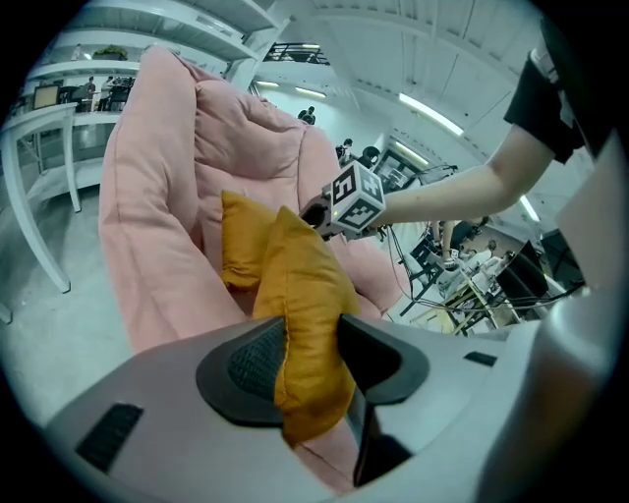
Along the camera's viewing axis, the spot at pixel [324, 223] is 11.3 inches out.
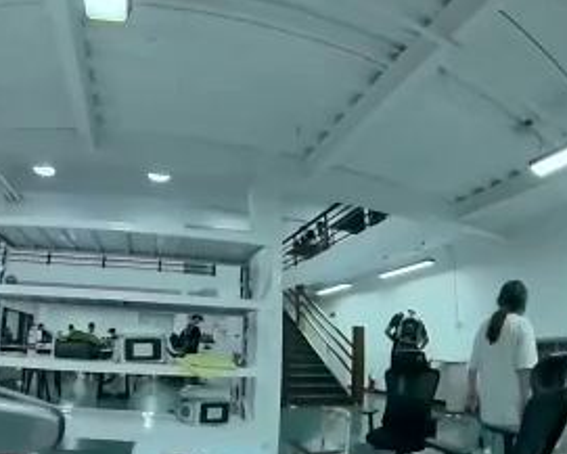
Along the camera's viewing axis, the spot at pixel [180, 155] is 101.5 inches out.
